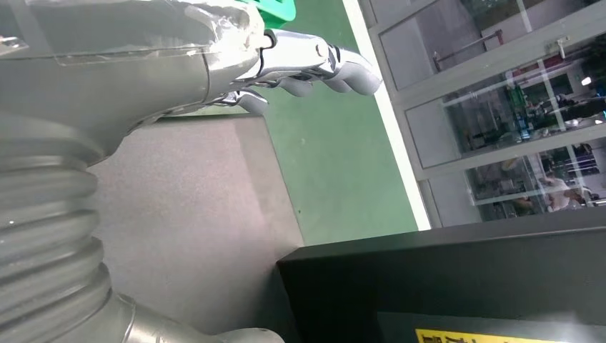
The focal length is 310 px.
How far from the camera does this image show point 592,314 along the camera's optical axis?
0.483 ft

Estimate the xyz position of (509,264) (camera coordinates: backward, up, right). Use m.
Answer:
(-0.166, -0.049, 0.112)

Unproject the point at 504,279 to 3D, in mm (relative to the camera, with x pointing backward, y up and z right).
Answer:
(-168, -58, 111)

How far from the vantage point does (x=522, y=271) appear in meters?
0.162

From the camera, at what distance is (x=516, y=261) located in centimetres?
16.3

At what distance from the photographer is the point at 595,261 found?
144mm

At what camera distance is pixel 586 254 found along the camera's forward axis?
14.5 cm

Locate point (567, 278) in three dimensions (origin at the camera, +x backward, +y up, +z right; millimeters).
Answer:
(-151, -51, 130)

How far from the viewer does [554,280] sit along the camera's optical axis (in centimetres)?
15.4

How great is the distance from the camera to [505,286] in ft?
0.552

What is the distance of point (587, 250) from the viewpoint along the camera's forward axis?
0.145m

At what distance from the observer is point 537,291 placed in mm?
159
